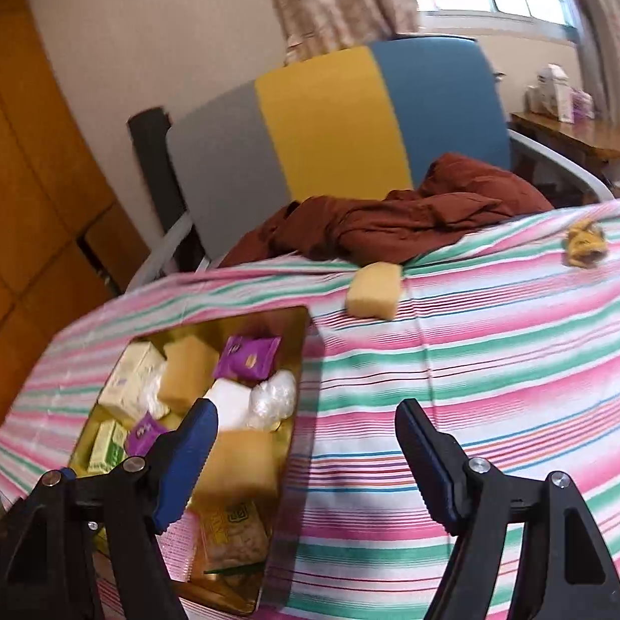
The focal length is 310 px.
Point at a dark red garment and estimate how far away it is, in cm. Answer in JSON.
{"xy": [463, 195], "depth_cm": 40.7}
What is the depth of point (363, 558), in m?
0.164
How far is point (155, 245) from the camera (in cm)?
143.8
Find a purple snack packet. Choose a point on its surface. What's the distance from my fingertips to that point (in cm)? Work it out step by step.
Where the fingertips would meet: at (307, 403), depth ≈ 12.9 cm
Purple snack packet: at (246, 358), depth ≈ 31.5 cm
Ahead = object depth − fingertip depth = 31.5 − 12.9 = 18.6 cm
Right of the fingertips ≈ -6.2 cm
Down from the fingertips ≈ 0.5 cm
Straight-line distance = √(ahead² + right² + down²) = √(18.6² + (-6.2)² + 0.5²) = 19.6 cm
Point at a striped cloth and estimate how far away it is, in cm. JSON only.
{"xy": [547, 365], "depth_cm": 22.0}
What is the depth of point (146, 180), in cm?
103.9
